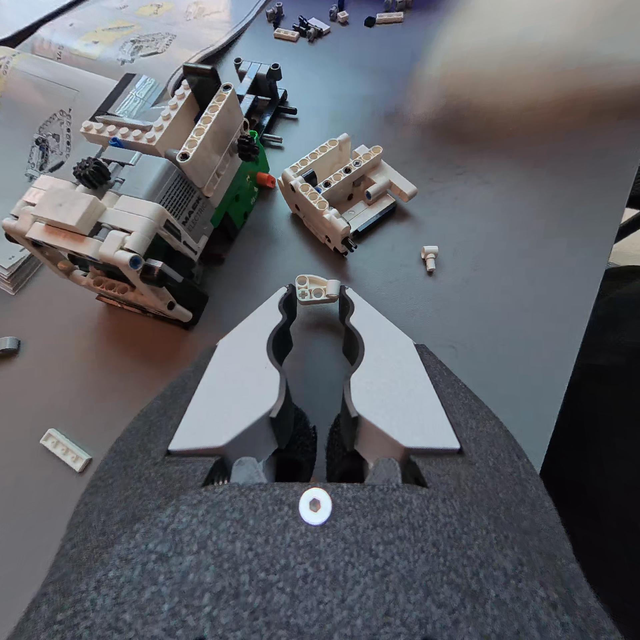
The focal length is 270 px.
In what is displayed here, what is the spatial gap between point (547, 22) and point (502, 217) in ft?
0.69

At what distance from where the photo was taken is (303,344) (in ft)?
0.52

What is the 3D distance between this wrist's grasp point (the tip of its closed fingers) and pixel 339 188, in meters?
0.07

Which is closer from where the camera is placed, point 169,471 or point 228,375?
point 169,471

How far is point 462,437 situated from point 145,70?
1.147 ft

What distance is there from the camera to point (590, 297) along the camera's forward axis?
152 millimetres

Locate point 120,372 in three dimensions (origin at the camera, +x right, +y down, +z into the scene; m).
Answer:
(-0.121, 0.032, 0.162)

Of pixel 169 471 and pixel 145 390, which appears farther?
pixel 145 390

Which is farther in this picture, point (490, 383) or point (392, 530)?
point (490, 383)

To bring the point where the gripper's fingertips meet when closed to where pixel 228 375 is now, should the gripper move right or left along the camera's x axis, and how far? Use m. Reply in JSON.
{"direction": "left", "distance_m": 0.028}

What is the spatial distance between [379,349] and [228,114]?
0.14 metres

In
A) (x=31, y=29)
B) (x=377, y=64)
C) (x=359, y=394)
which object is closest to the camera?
(x=359, y=394)

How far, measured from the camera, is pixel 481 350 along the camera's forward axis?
0.15m

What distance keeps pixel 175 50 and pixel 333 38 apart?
0.474ft

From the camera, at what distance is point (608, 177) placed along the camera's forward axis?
17.6cm

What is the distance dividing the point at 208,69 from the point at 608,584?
1.116ft

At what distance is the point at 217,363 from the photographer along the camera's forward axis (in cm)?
8.7

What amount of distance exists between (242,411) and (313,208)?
121mm

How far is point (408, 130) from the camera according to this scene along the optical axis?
0.20 metres

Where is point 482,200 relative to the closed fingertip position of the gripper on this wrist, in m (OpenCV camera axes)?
(0.108, -0.065, 0.026)

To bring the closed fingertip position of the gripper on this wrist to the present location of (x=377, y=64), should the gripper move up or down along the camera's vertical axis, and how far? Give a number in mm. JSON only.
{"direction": "up", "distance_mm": 206}

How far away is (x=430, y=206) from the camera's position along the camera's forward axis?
0.594ft

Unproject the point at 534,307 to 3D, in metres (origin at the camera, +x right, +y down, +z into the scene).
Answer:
(0.122, -0.007, 0.153)

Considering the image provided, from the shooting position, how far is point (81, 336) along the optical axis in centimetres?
17.3

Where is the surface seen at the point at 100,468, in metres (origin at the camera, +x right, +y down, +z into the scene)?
(-0.051, 0.035, 0.063)

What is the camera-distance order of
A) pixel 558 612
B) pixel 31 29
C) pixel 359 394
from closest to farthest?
pixel 558 612 → pixel 359 394 → pixel 31 29

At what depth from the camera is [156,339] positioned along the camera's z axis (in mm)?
168
